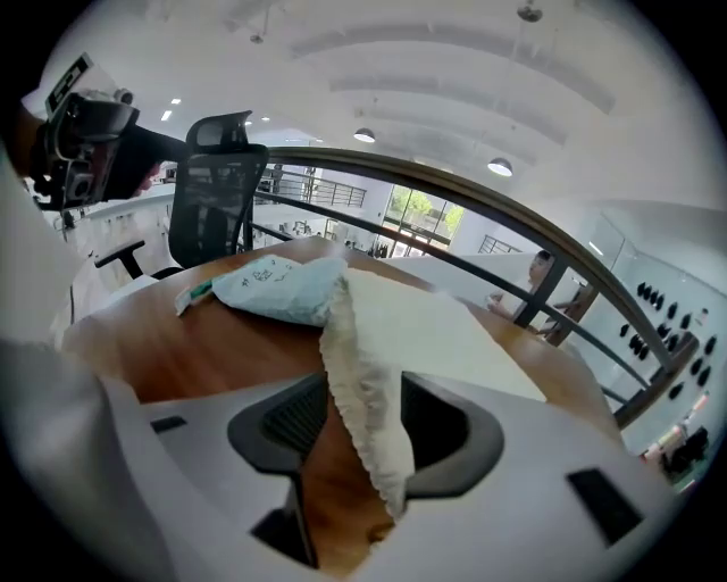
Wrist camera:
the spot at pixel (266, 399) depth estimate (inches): 2.4
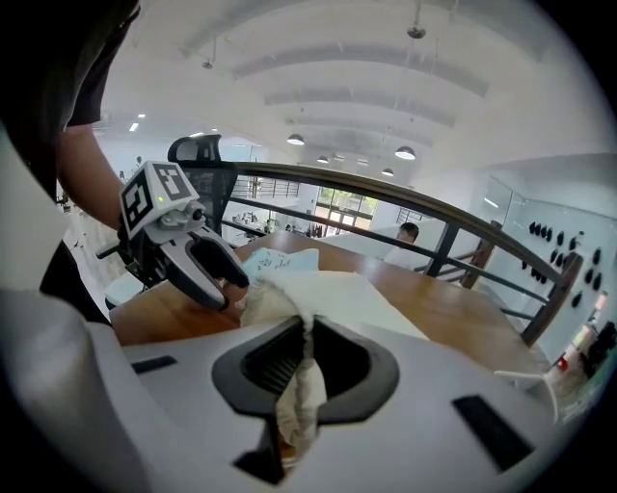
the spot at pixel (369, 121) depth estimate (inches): 136.0
